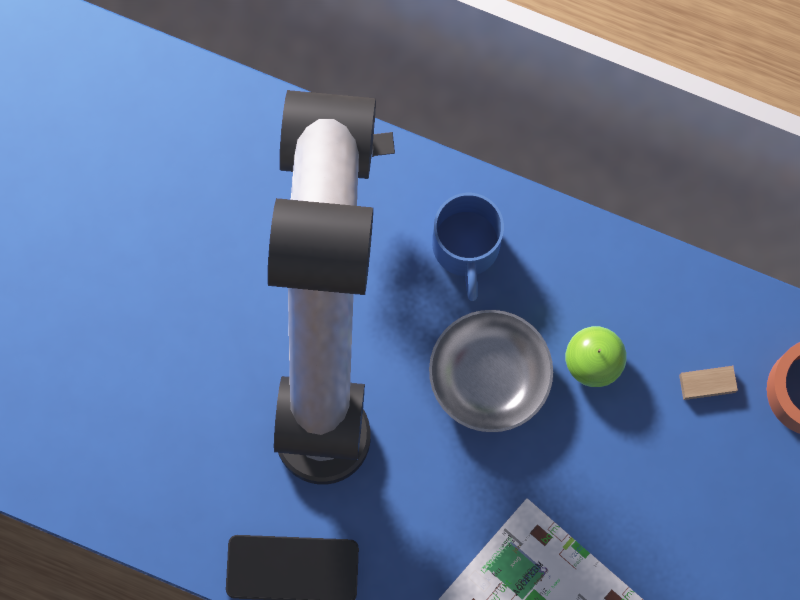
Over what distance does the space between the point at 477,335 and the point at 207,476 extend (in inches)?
13.15

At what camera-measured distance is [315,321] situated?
1978 millimetres

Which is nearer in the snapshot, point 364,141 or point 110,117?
point 364,141

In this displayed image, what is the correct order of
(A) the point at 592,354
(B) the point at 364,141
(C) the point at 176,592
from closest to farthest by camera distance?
1. (B) the point at 364,141
2. (A) the point at 592,354
3. (C) the point at 176,592

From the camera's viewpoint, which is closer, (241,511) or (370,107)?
(370,107)

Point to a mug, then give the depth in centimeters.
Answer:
(467,237), 241.3 centimeters

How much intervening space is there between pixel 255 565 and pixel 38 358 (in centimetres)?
33.3

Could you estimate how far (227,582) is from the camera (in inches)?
91.65

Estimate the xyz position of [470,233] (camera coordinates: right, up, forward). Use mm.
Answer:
(79, 74, 2414)

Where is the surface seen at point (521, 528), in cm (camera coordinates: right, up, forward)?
(13.2, -24.8, 234.1)

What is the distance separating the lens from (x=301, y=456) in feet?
7.64

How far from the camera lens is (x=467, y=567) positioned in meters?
2.33

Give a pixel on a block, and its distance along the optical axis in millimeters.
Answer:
[708,382], 2370 millimeters

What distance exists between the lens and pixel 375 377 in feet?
7.82

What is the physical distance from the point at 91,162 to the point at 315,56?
41.2 cm

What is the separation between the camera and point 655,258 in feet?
7.92

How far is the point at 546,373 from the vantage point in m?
2.36

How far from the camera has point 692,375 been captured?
237.1 cm

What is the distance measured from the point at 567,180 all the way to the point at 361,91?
29.0 centimetres
